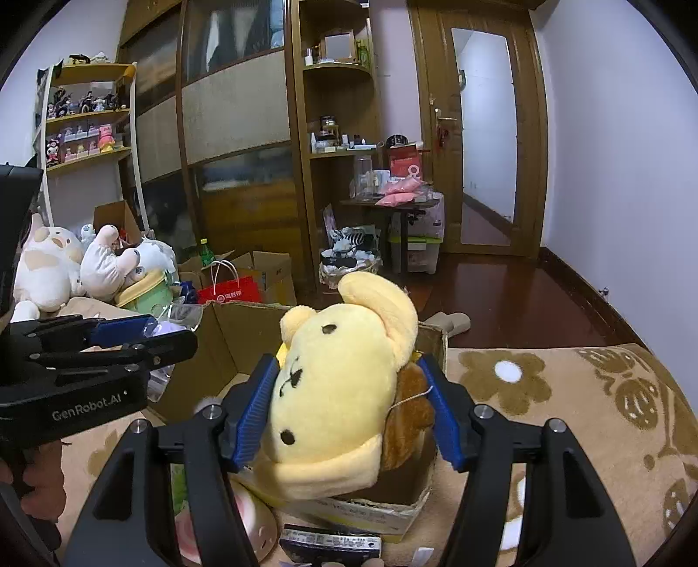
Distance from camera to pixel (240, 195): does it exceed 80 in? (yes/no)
No
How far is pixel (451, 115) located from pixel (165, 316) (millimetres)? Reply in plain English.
A string stretched from pixel (451, 115) to pixel (165, 316) would measure 1805 mm.
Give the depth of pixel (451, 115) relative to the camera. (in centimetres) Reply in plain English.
From the viewpoint of this photo, pixel (451, 115) is 134.5 cm away.
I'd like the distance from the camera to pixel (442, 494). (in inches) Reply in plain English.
Pixel (442, 494) appears at a camera distance of 6.4 in.
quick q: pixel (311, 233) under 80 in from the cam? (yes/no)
Yes
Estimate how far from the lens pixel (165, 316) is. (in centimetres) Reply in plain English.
Seen from the camera, pixel (165, 316) lies at a depth of 16.3 cm.
